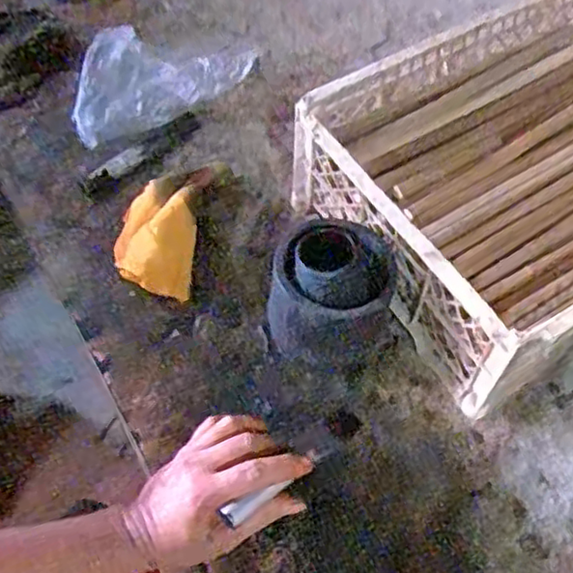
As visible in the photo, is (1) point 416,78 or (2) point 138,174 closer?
(1) point 416,78

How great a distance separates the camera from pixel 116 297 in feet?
2.10

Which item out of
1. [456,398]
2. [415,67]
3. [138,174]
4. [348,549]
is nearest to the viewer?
[348,549]

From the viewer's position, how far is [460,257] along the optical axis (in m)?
0.61

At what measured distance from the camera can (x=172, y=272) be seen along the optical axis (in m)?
0.64

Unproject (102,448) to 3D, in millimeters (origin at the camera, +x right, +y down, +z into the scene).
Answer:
(-196, 175, 722)

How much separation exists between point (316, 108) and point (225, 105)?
0.636 ft

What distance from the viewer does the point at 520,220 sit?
24.89 inches

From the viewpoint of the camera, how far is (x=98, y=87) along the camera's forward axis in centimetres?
76.0

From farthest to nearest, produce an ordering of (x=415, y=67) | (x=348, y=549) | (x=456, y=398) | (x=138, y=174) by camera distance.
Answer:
1. (x=138, y=174)
2. (x=415, y=67)
3. (x=456, y=398)
4. (x=348, y=549)

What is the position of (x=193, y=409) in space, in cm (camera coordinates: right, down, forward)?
(-8.4, 11.2, 61.1)

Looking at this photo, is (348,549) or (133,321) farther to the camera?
(133,321)

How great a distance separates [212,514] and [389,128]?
40.0 centimetres

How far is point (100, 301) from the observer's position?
2.103ft

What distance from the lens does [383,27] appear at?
927 millimetres

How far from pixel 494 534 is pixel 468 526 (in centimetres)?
2.2

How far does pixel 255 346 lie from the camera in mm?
621

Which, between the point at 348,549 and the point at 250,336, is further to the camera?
the point at 250,336

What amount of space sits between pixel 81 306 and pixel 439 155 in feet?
1.22

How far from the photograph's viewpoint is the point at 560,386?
0.60 metres

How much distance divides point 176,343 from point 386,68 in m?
0.33

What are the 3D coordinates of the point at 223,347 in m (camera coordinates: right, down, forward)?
(-0.058, 0.057, 0.624)

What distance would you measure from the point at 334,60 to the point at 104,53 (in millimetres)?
279
